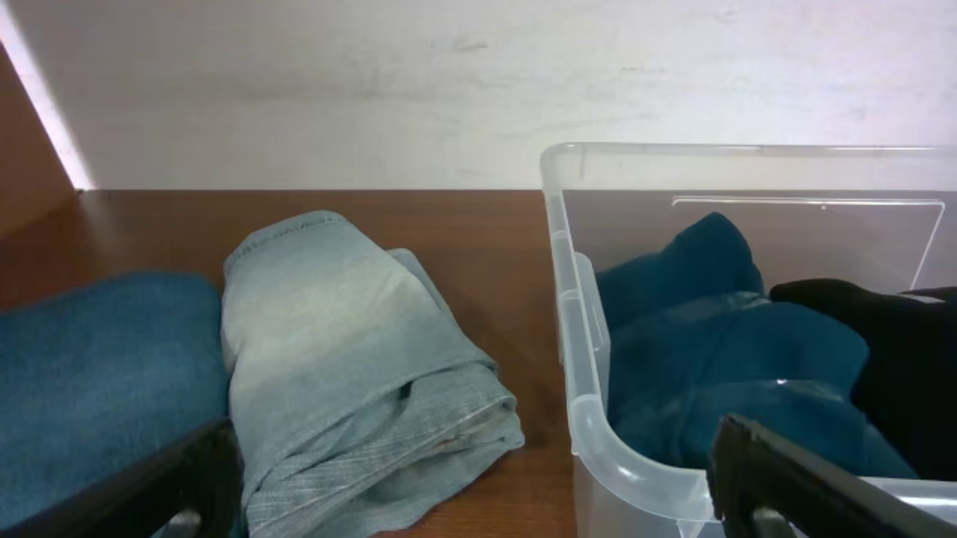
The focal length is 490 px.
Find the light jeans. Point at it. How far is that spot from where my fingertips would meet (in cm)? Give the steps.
Where the fingertips would meet: pixel (475, 442), depth ≈ 9.5 cm
Light jeans: pixel (374, 404), depth ≈ 26.0 cm
Ahead = object depth − fingertip depth = 26.0 − 9.5 = 16.5 cm
Right of the fingertips ≈ -5.6 cm
Down from the fingertips ≈ 3.8 cm
Straight-line distance = √(ahead² + right² + down²) = √(16.5² + (-5.6)² + 3.8²) = 17.8 cm
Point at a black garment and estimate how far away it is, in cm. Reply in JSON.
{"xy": [908, 383], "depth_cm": 23.6}
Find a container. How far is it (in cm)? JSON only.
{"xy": [839, 214], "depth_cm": 35.6}
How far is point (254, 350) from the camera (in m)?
0.306
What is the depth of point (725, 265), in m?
0.294
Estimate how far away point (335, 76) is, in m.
0.559
